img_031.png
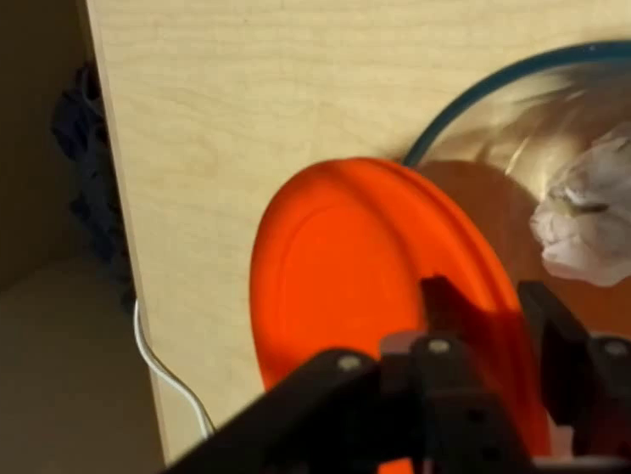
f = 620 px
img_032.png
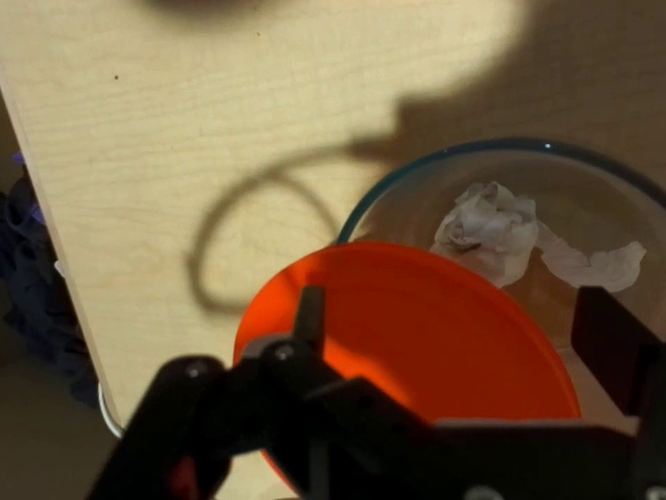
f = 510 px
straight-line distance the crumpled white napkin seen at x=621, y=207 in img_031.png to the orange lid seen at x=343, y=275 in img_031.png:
9 cm
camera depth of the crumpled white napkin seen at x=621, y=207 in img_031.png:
19 cm
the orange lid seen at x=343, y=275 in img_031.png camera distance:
22 cm
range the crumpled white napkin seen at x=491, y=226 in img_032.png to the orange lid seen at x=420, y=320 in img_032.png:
7 cm
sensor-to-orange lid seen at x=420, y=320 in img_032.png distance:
18 cm
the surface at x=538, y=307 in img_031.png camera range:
15 cm
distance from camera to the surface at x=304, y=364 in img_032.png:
11 cm
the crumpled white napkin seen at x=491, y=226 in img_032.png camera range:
22 cm
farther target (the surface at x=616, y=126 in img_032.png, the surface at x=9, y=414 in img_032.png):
The surface at x=9, y=414 in img_032.png
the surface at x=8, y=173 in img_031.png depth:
107 cm
